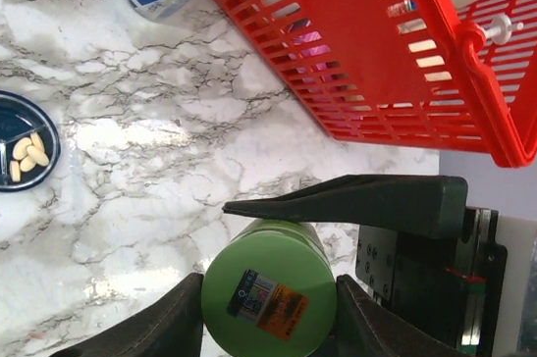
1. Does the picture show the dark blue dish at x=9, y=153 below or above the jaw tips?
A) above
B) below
A
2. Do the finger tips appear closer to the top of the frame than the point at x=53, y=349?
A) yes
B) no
A
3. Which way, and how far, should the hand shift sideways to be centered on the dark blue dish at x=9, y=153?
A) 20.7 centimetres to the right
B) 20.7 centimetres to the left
B
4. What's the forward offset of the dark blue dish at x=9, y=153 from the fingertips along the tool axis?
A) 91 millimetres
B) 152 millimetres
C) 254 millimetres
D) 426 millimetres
B
